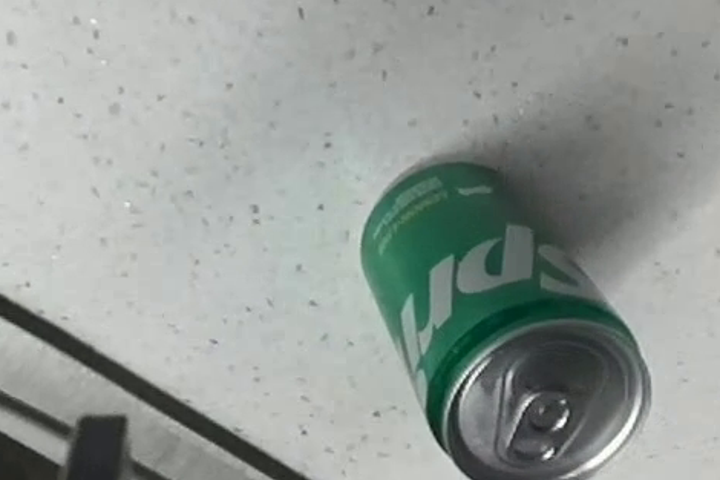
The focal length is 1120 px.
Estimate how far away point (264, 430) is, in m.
0.41
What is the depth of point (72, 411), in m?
0.40
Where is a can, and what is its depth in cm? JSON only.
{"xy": [513, 341], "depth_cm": 28.3}
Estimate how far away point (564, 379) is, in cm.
29.0
